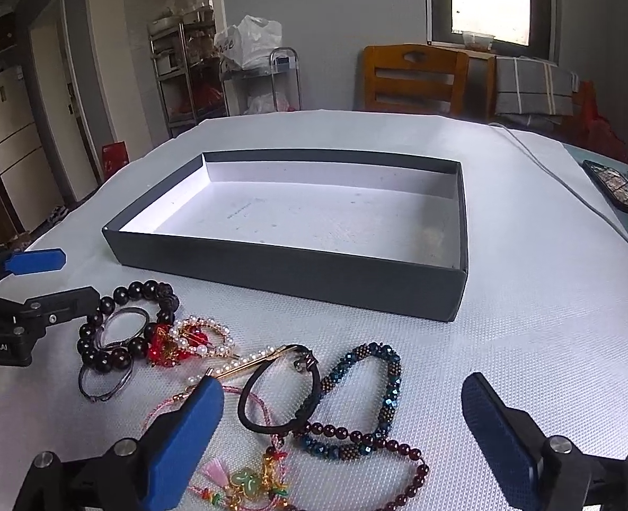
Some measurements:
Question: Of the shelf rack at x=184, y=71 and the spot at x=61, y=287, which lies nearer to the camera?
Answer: spot at x=61, y=287

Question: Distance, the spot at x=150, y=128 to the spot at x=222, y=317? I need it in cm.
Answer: 265.5

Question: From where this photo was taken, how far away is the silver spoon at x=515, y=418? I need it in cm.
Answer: silver spoon not visible

